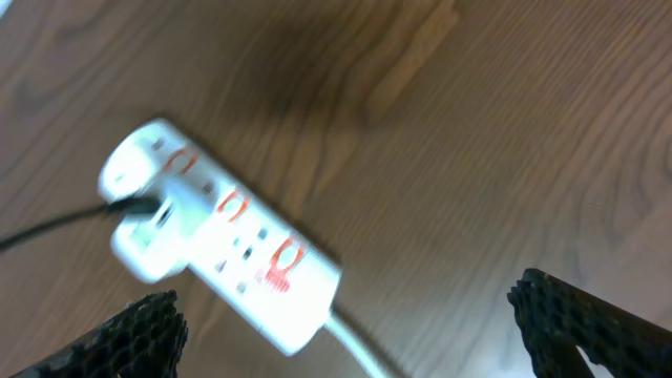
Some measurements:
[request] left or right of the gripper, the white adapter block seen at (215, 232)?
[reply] left
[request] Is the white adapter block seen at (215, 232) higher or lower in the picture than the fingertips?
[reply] higher
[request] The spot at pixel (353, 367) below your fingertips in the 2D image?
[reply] yes
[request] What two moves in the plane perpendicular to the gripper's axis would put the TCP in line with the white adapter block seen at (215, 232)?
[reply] left by 8.6 cm; down by 6.1 cm
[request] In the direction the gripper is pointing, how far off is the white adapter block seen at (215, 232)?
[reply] 13.8 cm
